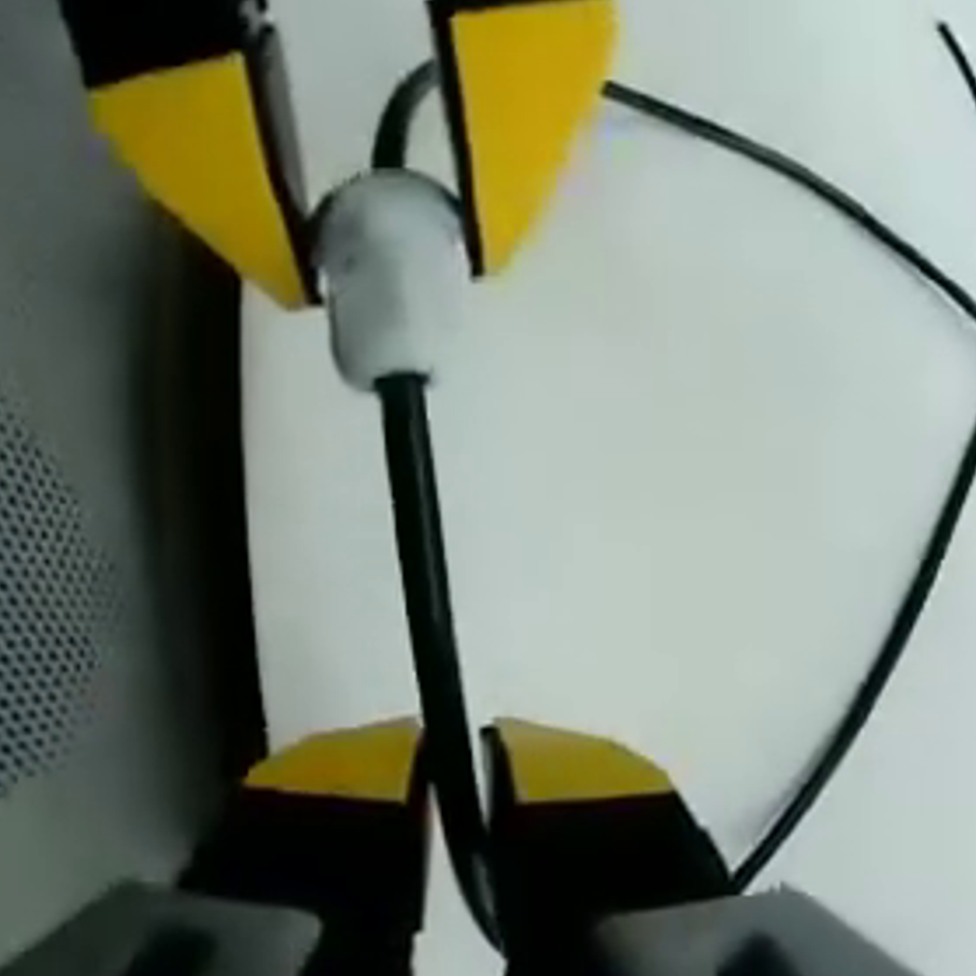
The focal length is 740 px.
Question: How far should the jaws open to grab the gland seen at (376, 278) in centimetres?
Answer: 2.1

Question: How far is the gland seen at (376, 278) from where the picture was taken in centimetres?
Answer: 9.7

